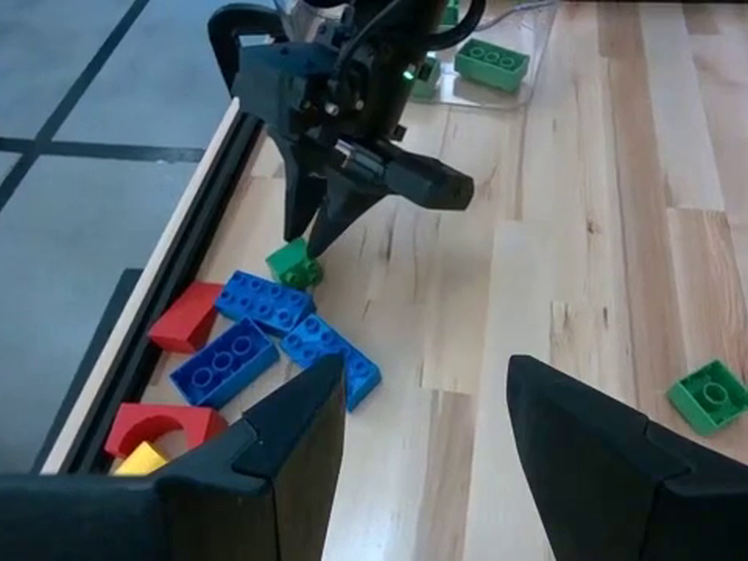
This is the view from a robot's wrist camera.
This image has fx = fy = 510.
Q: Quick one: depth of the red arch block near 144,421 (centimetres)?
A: 30.7
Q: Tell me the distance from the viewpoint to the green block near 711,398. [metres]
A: 0.300
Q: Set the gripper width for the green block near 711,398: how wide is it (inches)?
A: 1.5
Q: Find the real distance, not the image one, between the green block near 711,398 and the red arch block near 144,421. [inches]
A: 13.5
